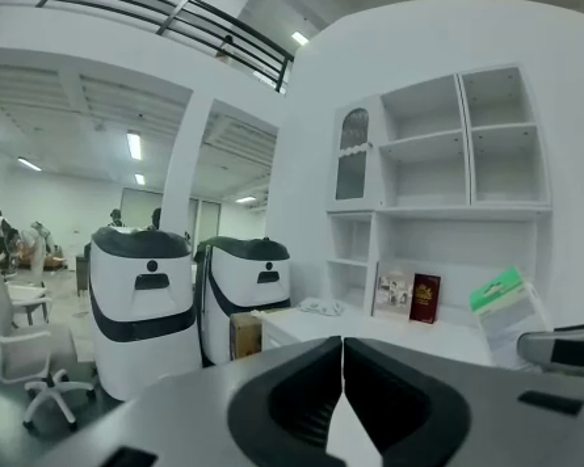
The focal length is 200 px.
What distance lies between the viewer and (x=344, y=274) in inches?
44.83

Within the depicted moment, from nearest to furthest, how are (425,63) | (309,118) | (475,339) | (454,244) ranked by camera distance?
1. (475,339)
2. (454,244)
3. (425,63)
4. (309,118)

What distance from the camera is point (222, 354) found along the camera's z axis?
1.16 m

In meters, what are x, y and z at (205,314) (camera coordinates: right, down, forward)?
(-0.604, 0.536, 1.299)

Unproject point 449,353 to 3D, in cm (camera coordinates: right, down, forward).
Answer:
(48.1, 39.3, 44.1)

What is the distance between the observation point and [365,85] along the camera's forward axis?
1.25 metres

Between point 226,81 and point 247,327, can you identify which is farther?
point 226,81

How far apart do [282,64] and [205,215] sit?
510.3cm

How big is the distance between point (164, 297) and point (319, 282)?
985 mm

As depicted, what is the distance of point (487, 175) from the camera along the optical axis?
0.60m

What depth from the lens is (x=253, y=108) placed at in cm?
203.5

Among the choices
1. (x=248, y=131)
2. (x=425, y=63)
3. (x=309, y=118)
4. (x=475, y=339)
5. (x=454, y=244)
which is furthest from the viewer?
(x=248, y=131)

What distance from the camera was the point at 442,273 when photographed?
75.1 centimetres

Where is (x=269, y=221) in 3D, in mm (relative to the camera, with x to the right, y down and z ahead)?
(-238, -132, 2139)

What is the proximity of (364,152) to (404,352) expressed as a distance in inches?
39.20

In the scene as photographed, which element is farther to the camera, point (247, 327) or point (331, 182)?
point (331, 182)

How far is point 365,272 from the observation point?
110.5cm

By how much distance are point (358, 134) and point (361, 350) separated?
3.549 ft

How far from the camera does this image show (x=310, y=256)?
1552 mm

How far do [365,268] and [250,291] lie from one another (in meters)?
0.72

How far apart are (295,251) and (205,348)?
1018 millimetres

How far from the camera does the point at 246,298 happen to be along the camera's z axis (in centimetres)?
120.6

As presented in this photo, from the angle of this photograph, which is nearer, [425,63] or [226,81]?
[425,63]
